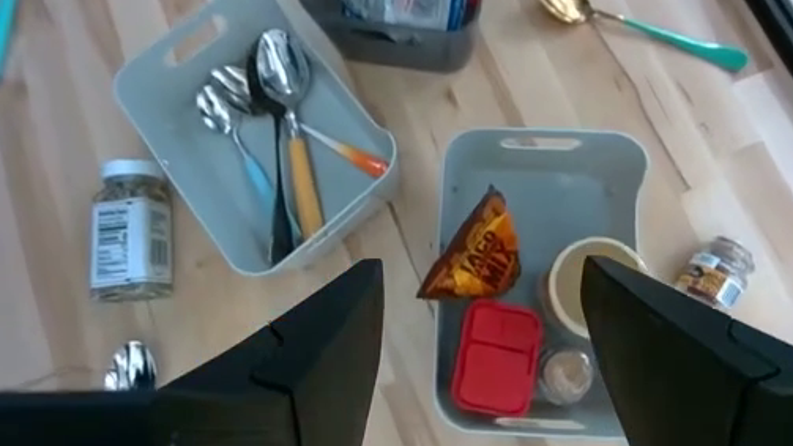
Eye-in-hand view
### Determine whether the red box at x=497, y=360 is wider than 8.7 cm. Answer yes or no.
No

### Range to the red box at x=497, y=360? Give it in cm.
31.2 cm

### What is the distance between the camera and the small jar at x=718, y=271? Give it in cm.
36.3 cm

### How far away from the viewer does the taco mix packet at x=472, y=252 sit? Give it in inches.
13.1 in

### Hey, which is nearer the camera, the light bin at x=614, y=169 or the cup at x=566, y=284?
The cup

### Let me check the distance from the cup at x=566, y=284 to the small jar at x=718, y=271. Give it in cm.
14.3 cm

